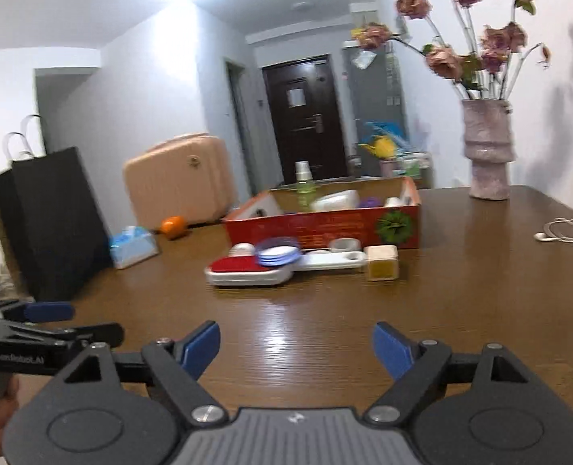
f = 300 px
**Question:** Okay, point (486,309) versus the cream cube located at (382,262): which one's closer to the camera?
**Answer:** Looks like point (486,309).

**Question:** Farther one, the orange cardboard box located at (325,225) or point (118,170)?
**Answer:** Point (118,170) is the farther one.

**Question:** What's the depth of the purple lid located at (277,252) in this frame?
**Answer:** Its depth is about 17.1 inches.

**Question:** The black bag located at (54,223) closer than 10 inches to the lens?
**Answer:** nope

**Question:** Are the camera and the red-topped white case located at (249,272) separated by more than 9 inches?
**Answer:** yep

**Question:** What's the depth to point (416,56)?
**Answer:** About 71.7 inches.

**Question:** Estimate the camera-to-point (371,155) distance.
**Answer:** 122.1 inches or so.

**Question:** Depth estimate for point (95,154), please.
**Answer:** Somewhere near 127.1 inches.

